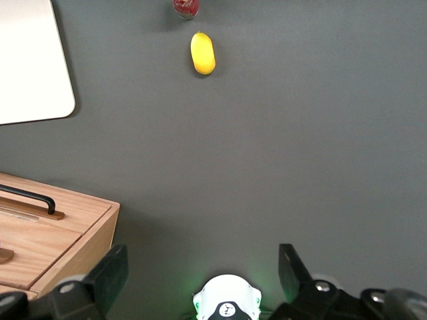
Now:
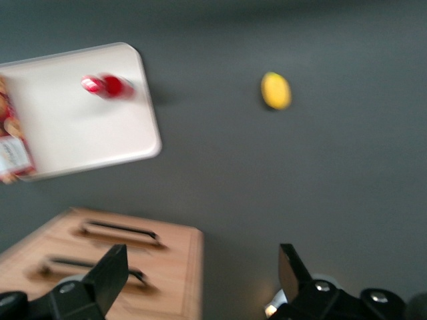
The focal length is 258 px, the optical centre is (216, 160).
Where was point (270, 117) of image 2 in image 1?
[199, 84]
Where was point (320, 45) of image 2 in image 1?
[256, 5]
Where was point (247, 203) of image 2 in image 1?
[174, 179]
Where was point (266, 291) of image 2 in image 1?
[197, 279]
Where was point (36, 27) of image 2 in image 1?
out of view
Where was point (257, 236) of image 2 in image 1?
[186, 216]
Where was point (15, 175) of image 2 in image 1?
out of view
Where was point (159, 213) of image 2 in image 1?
[78, 184]
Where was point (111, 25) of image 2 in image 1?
out of view
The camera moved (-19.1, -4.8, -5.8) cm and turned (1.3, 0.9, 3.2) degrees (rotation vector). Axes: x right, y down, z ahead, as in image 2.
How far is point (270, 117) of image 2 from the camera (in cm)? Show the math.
Same point in image 1: (199, 84)
Lens distortion: small
Without the rotation = (199, 84) rotated by (-1.3, -0.9, -3.2) degrees = (191, 91)
Disparity in x = 191 − 270 = -79 px
Pixels from centre = 191 − 216 = -25 px
Depth = (focal length × move right − pixels from centre × move ahead) / disparity = (258 × (-19.1) − (-25) × (-5.8)) / (-79) = (-4927.8 − 145) / (-79) = -5072.8 / (-79) = 64.2 cm
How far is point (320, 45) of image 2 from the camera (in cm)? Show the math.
Same point in image 1: (256, 5)
Lens distortion: small
Without the rotation = (256, 5) rotated by (-1.3, -0.9, -3.2) degrees = (243, 11)
Disparity in x = 243 − 320 = -77 px
Pixels from centre = 243 − 216 = 27 px
Depth = (focal length × move right − pixels from centre × move ahead) / disparity = (258 × (-19.1) − 27 × (-5.8)) / (-77) = (-4927.8 − (-156.6)) / (-77) = -4771.2 / (-77) = 62.0 cm
